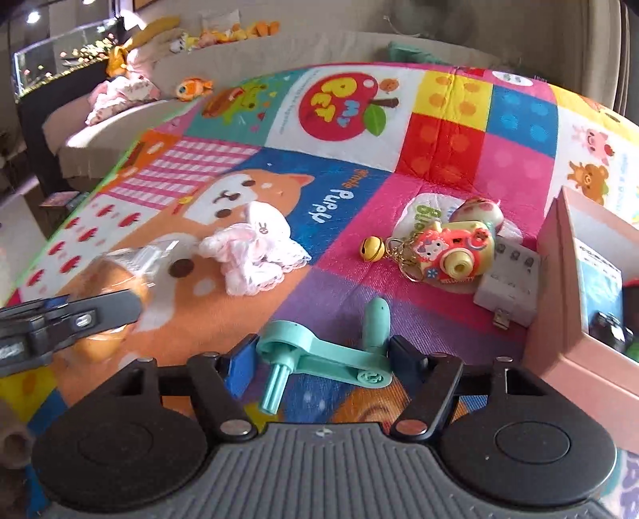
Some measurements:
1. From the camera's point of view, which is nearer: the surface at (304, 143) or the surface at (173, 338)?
Of the surface at (173, 338) and the surface at (304, 143), the one nearer the lens is the surface at (173, 338).
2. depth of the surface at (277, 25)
The depth of the surface at (277, 25) is 1043 millimetres.
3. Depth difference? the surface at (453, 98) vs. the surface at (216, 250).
From the viewpoint, the surface at (453, 98) is farther than the surface at (216, 250) by approximately 144 millimetres.
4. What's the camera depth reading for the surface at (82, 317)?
In this image, the depth of the surface at (82, 317) is roughly 104 millimetres.
